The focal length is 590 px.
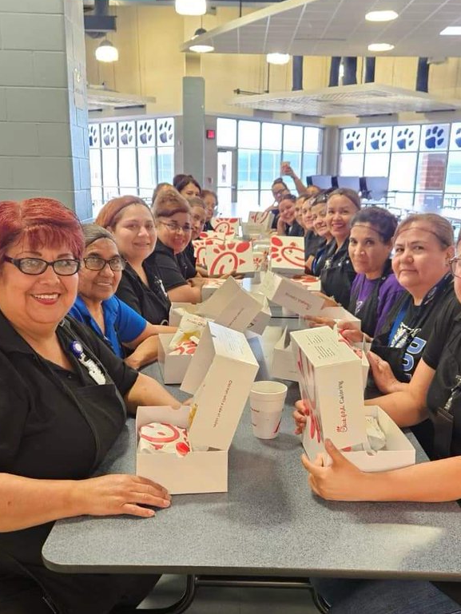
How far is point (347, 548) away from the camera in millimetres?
1113

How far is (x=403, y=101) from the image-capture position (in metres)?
11.7

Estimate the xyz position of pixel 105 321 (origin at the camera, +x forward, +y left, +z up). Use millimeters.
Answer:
(2248, 475, -58)

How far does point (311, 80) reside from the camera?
54.5ft

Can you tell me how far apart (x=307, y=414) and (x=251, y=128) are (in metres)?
16.1

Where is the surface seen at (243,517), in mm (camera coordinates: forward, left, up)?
(1218, -27, -449)

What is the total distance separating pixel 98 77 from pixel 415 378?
15283 millimetres

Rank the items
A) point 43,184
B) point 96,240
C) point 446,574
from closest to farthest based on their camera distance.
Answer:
point 446,574 < point 96,240 < point 43,184

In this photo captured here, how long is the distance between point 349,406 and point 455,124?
16336 millimetres

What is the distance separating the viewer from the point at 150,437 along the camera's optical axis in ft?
4.51

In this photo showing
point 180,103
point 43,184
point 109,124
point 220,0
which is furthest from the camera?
point 109,124

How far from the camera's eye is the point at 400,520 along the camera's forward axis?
122 cm

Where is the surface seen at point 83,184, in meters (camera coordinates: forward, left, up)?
(4.23, 1.03, 0.85)

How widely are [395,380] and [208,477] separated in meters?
0.99

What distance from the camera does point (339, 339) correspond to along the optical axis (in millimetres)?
1428

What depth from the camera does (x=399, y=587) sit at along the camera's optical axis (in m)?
1.34

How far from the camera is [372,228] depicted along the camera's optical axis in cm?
274

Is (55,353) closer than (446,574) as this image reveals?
No

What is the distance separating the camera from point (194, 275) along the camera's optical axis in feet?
15.5

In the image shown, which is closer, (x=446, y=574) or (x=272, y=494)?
(x=446, y=574)

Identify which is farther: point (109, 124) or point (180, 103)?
point (109, 124)

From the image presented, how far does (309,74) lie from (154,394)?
16.3 metres

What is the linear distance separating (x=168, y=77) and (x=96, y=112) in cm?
234
